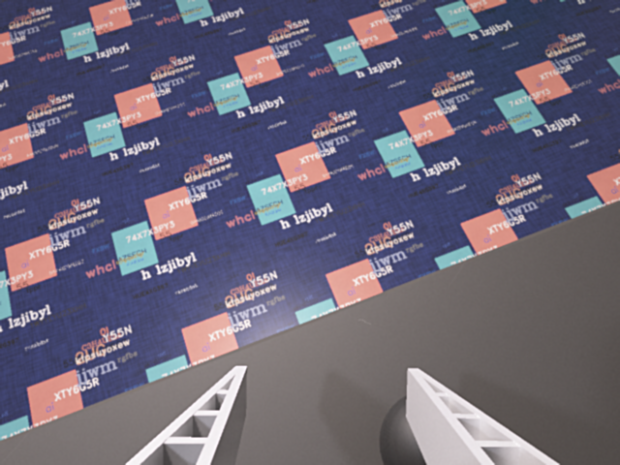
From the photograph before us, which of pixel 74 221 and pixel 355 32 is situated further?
pixel 355 32

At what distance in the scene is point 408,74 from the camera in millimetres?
1240

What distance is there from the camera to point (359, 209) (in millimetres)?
1102

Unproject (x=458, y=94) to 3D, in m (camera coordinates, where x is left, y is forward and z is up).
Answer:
(-0.352, 1.212, 0.327)

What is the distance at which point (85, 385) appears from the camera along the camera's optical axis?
97.6 cm

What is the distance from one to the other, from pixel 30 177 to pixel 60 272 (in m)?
0.253

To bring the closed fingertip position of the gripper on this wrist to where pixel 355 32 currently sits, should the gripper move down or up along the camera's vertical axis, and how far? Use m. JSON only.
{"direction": "up", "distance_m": 0.557}

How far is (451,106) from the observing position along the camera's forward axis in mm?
1199

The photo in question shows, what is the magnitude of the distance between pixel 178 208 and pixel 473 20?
0.871 m

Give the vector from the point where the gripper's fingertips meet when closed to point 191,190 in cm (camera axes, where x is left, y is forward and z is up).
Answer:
(26.8, 96.8, 14.5)

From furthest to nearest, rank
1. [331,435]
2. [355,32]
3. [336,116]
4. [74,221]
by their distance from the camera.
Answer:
[355,32]
[336,116]
[74,221]
[331,435]

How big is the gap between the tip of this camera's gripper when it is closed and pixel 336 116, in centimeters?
108.3

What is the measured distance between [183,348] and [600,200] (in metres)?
0.920

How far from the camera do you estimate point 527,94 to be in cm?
120.6

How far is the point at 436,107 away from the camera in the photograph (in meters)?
1.200

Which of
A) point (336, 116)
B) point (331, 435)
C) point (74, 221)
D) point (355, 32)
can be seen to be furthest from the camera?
point (355, 32)

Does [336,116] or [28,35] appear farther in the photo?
[28,35]

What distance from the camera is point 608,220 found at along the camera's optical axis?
25.3 centimetres

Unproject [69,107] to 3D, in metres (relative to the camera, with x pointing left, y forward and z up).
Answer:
(0.579, 1.232, 0.302)

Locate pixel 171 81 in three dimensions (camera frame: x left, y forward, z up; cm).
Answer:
(33.7, 125.2, 36.8)

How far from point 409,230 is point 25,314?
0.803 m

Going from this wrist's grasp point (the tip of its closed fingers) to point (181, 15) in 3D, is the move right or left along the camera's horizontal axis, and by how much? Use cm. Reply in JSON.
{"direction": "left", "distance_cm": 34.0}

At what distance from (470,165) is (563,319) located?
95.3 centimetres

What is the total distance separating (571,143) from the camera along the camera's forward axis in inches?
45.28

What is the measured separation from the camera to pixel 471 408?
12.9 cm

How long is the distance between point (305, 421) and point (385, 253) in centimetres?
85.7

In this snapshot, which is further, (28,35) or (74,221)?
(28,35)
